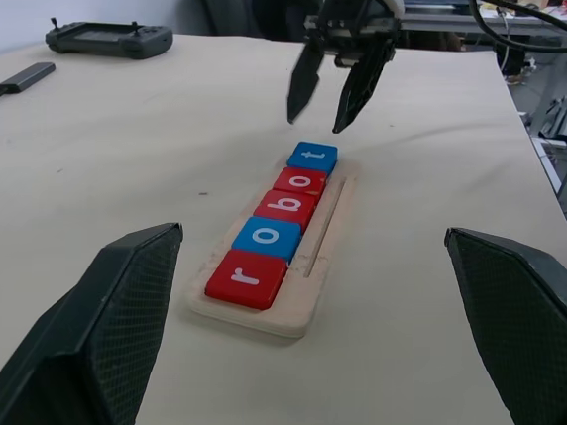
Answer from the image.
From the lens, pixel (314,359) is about 171 mm away.
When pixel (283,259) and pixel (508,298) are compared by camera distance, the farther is pixel (283,259).
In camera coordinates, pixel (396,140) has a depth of 350 mm.
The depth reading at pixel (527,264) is 70 mm.
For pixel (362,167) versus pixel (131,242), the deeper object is pixel (362,167).
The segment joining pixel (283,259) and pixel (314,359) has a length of 55 mm.
